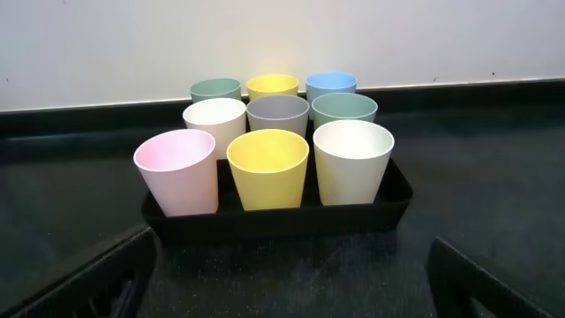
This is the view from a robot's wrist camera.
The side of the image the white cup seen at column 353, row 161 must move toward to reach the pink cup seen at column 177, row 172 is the left.
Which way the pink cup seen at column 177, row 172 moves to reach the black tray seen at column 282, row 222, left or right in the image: right.
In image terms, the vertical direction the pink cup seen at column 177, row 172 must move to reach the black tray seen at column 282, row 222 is down.
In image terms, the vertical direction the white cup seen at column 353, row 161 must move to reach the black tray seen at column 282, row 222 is down.
